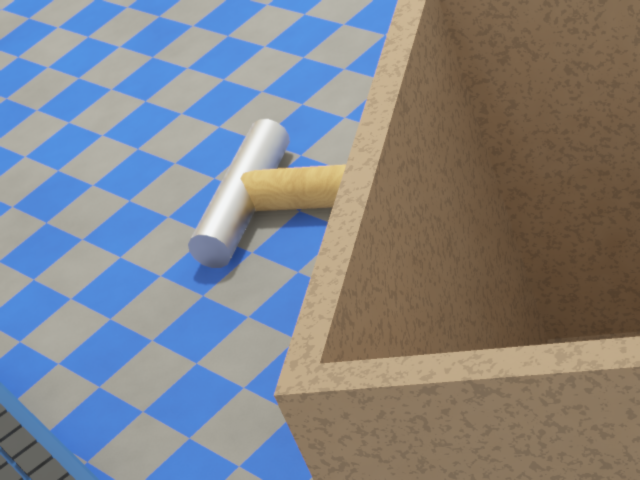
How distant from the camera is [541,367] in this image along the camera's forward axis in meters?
0.506

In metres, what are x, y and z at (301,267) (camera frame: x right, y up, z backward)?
(-0.011, -0.016, -0.954)

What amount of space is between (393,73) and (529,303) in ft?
0.628

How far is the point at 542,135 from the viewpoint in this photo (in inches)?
29.67

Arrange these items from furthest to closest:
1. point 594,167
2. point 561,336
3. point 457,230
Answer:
point 561,336
point 594,167
point 457,230

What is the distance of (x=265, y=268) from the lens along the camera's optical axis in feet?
3.165

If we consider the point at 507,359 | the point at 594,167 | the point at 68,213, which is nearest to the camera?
the point at 507,359

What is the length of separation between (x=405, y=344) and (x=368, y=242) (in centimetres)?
4.9

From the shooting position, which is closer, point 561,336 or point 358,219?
point 358,219

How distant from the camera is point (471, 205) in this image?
0.731 meters

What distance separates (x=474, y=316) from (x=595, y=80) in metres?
0.117

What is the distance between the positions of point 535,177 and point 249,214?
26.3 centimetres

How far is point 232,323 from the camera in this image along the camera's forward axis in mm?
935

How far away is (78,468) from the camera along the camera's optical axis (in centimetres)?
85.9

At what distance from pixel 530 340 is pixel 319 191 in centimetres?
21.3

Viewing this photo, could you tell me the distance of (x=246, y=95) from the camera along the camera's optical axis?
1.121m

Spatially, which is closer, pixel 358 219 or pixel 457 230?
pixel 358 219

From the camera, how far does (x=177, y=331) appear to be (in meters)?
0.945

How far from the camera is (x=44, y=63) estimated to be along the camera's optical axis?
1.252m

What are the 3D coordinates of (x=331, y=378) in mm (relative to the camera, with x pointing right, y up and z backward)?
(4, -45, -533)

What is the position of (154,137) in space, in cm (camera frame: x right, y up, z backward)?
(-11.2, 6.9, -111.7)

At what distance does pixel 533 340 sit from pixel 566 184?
0.086 metres
